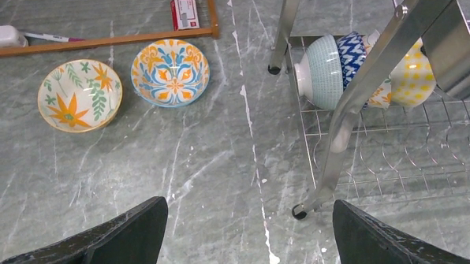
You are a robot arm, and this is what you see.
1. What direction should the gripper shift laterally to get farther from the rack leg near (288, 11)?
left
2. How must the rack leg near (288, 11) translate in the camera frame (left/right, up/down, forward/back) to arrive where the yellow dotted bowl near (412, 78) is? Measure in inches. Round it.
7 to the right, then 4 down, then 1 back
